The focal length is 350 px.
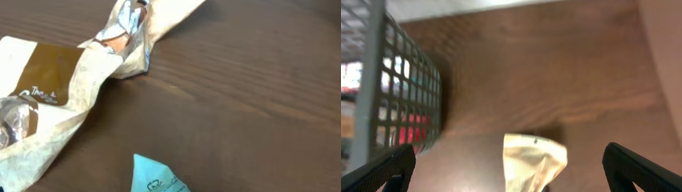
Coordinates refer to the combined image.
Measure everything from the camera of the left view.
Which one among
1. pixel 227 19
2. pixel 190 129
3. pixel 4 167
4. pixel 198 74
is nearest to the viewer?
pixel 4 167

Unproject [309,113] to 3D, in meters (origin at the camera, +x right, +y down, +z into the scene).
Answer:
(0.133, 0.017, 0.331)

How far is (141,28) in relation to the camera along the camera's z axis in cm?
30.7

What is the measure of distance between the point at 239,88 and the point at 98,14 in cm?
19.2

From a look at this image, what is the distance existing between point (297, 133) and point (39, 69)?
0.774 feet

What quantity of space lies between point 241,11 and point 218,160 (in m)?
0.243

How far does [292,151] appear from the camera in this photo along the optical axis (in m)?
0.296

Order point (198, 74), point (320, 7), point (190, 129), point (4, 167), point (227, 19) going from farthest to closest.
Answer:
point (320, 7) > point (227, 19) > point (198, 74) > point (190, 129) > point (4, 167)

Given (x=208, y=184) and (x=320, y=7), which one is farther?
(x=320, y=7)

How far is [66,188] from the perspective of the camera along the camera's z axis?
25.0 cm

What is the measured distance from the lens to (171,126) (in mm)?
301

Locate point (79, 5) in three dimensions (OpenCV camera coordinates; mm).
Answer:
(-112, -111, 422)

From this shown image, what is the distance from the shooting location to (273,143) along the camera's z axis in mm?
299

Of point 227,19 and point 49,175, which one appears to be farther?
point 227,19

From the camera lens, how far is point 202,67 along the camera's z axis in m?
0.362

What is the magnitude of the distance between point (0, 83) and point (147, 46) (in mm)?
138

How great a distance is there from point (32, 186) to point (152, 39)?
18.5 cm

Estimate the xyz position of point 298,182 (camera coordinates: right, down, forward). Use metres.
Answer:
(0.101, 0.068, 0.274)

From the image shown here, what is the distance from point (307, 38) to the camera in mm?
422

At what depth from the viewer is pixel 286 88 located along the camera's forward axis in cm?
35.1

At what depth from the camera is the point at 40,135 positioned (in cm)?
23.4

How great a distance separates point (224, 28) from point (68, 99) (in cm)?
22.9
